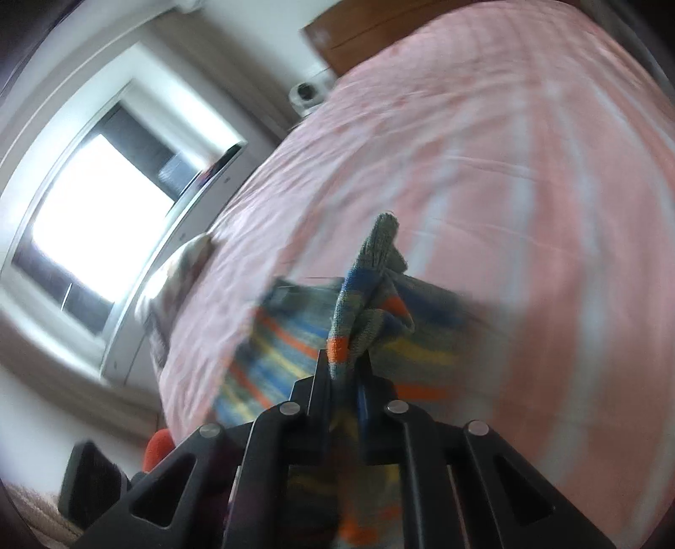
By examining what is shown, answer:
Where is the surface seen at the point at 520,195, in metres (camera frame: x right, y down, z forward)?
(0.199, -0.104, 0.223)

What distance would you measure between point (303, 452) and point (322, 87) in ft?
7.738

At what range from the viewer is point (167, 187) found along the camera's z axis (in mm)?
2306

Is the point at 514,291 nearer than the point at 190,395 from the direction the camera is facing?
Yes

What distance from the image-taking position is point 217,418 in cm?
30.9

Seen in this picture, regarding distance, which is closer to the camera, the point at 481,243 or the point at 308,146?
the point at 481,243

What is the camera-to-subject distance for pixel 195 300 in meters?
0.600

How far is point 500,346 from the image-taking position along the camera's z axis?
17.0cm

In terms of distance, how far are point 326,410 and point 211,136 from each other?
2900mm

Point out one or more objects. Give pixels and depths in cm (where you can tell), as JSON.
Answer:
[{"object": "bed", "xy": [527, 168], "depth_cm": 23.2}, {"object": "garment", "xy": [371, 295]}, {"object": "window", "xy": [92, 220]}]

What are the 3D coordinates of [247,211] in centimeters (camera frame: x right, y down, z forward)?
(-28.8, -23.8, 73.3)

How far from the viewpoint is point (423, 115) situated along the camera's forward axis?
459 mm

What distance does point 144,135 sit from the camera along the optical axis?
1884mm

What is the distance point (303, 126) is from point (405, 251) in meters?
1.105

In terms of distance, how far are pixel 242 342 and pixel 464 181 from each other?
382mm

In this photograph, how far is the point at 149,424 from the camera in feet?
5.626

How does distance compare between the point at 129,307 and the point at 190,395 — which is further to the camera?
the point at 129,307

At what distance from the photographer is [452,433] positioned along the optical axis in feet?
0.222
